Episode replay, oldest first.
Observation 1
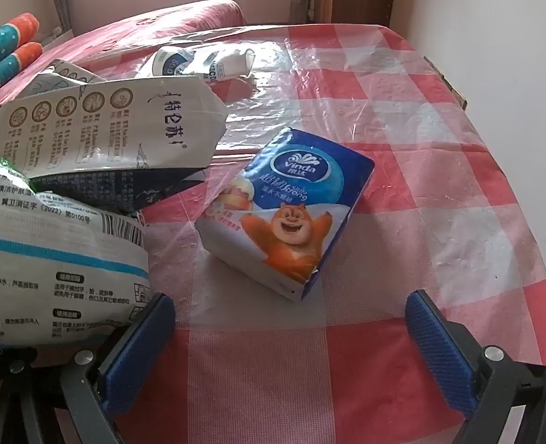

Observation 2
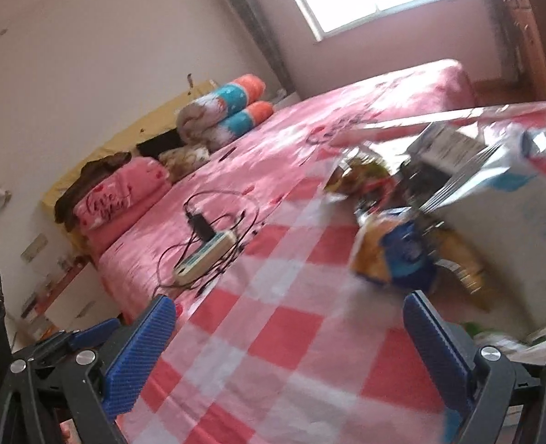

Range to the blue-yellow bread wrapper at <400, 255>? about 19.4 cm
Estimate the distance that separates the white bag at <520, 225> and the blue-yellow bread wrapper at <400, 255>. about 9.3 cm
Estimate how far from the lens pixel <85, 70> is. about 172.5 cm
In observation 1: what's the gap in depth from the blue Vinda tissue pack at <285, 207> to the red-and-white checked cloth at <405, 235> about 2.5 cm
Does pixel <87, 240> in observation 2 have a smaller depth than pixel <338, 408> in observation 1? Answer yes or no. no
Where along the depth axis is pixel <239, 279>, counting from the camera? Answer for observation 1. about 13.1 cm
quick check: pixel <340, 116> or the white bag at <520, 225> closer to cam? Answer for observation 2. the white bag at <520, 225>
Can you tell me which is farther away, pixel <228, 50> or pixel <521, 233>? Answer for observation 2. pixel <228, 50>
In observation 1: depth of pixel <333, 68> about 24.9 cm
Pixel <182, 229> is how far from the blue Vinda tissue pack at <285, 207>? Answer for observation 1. about 6.5 cm
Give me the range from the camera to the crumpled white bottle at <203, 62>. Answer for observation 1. about 23.1 cm
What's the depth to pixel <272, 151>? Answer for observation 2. about 110.0 cm
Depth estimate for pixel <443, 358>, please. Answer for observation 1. about 7.2 cm
